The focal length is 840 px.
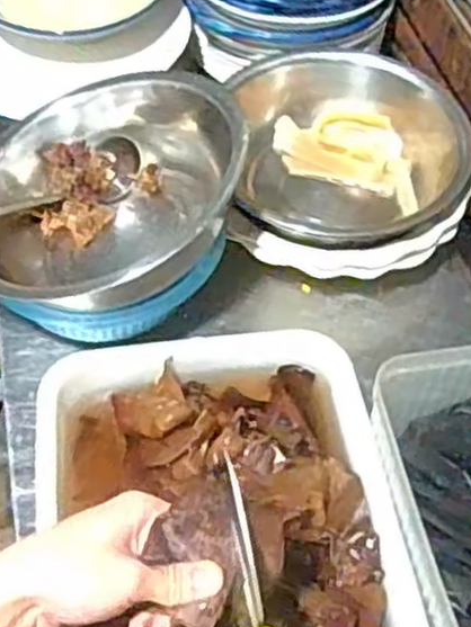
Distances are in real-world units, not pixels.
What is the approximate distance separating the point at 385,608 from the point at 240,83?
1.868 feet

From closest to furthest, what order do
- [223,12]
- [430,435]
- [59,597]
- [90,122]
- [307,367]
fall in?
[59,597], [430,435], [307,367], [90,122], [223,12]

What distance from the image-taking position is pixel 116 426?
2.340 ft

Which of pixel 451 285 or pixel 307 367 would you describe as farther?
pixel 451 285

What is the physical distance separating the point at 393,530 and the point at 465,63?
558 mm

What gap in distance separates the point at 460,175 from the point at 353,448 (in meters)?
0.321

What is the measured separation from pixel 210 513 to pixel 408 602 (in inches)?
8.46

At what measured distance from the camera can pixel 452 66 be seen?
3.152ft

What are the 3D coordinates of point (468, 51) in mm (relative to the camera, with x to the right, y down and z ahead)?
(254, -288, 922)

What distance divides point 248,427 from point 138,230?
256 millimetres

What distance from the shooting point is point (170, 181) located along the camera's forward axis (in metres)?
0.855

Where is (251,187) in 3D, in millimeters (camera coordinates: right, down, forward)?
(18, -142, 939)

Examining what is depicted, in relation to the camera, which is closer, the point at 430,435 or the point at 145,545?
the point at 145,545

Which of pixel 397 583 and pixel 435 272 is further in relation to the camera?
pixel 435 272

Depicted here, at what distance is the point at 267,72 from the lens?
91.3 cm

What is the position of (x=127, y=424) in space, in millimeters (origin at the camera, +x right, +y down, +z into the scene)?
(-92, 94, 714)

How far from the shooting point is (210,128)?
787mm

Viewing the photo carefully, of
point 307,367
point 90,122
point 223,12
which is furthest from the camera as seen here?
point 223,12

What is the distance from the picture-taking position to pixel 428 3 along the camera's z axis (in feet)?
3.212

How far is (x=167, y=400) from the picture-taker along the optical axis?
0.711m

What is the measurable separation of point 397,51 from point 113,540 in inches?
32.06

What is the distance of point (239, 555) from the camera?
1.493ft

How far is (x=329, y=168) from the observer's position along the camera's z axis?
94.9cm
